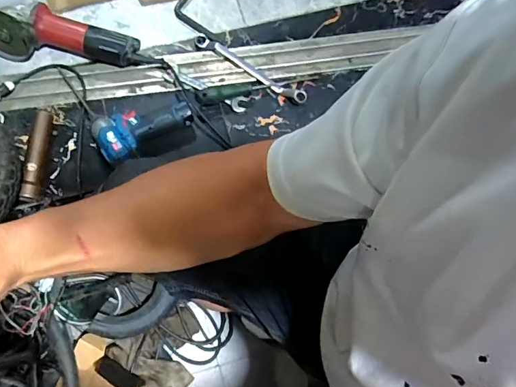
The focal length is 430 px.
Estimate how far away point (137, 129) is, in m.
0.793
